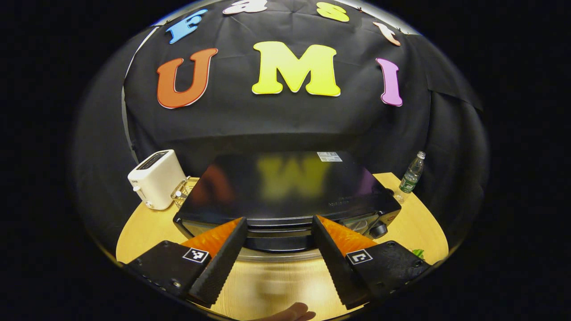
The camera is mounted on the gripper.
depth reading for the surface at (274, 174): 224 mm
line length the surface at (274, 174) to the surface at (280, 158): 58 mm
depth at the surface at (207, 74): 380 mm
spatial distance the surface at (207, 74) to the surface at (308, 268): 735 mm
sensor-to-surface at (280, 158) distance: 273 mm
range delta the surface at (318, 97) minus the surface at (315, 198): 294 mm
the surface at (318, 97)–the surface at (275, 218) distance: 493 mm
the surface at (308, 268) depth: 217 mm
